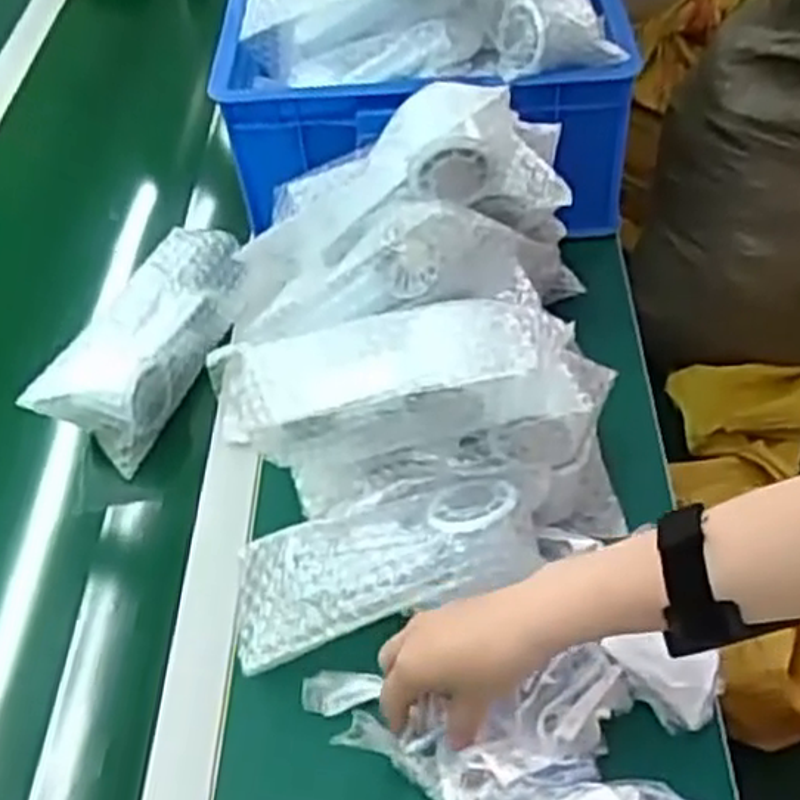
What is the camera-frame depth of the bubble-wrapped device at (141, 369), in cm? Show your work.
Edges: (221, 230), (84, 431)
Actual size across the line of sight ≈ 19.2 cm
Apparent size = √((221 - 84)² + (431 - 230)²) = 243 px
Focal length ≈ 1010 px
Depth = focal length · actual size / apparent size = 1010 · 19.2 / 243 = 79.8 cm
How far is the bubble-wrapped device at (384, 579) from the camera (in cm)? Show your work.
Edges: (237, 614), (527, 508)
Actual size across the line of sight ≈ 19.1 cm
Apparent size = √((527 - 237)² + (614 - 508)²) = 309 px
Depth = focal length · actual size / apparent size = 1010 · 19.1 / 309 = 62.4 cm
